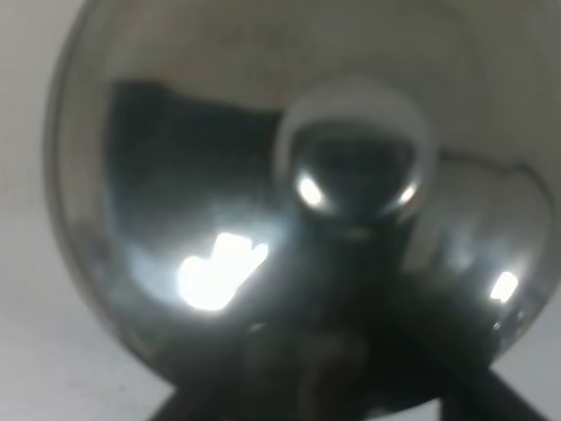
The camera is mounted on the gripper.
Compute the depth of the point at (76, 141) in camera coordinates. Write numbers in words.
seventeen centimetres
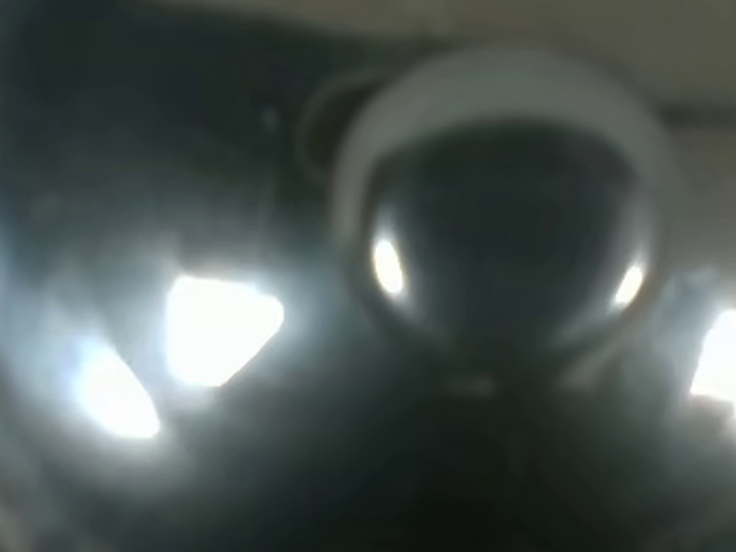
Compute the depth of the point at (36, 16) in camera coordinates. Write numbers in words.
seventeen centimetres
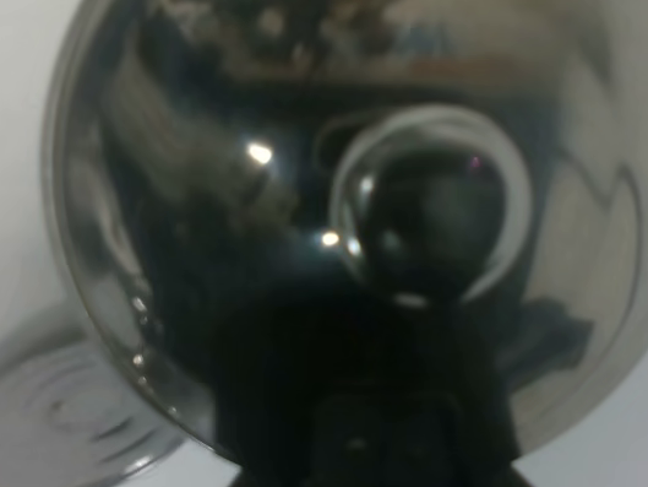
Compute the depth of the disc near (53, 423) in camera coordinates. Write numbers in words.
twenty-seven centimetres
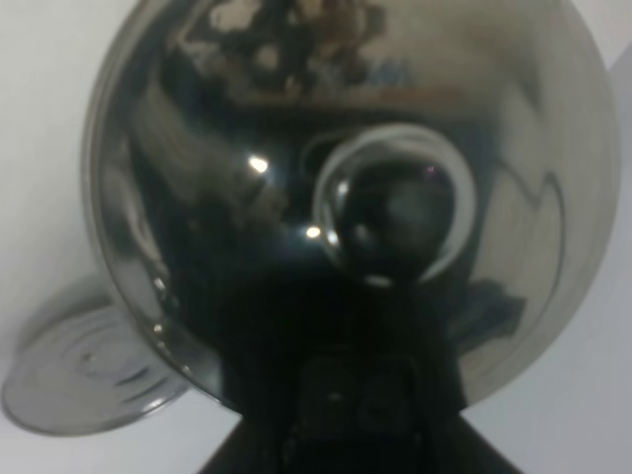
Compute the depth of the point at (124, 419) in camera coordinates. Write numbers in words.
thirty centimetres
